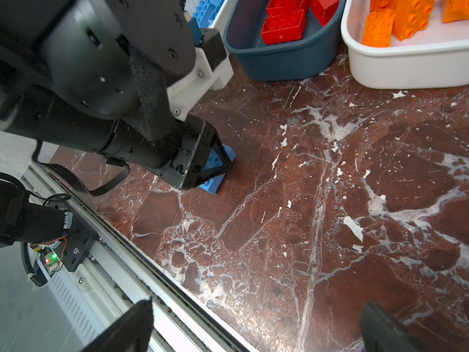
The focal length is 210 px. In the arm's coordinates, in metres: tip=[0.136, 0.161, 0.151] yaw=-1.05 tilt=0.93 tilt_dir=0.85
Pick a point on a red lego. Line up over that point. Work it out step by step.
Red lego: at (283, 27)
Going straight down, the gripper lands at: (308, 293)
Gap right in the image: about 0.005 m, ignoring height (the point only appears left of the landing spot because of the viewpoint)
Gap up in the image: about 0.354 m
Image right, in the arm's axes = (cos(yaw), sin(yaw)) = (cos(-1.05), sin(-1.05)) = (0.498, -0.867)
Image up, in the arm's axes = (-sin(yaw), cos(yaw)) = (0.867, 0.498)
Move = gap right * image right + gap up * image up = 0.005 * (0.498, -0.867) + 0.354 * (0.867, 0.498) = (0.309, 0.172) m
New position = tip + move = (0.136, 0.161) + (0.309, 0.172) = (0.445, 0.333) m
Length of the move = sqrt(0.309^2 + 0.172^2) = 0.354 m
Lined up already (within 0.02 m)? 0.354 >= 0.02, so no
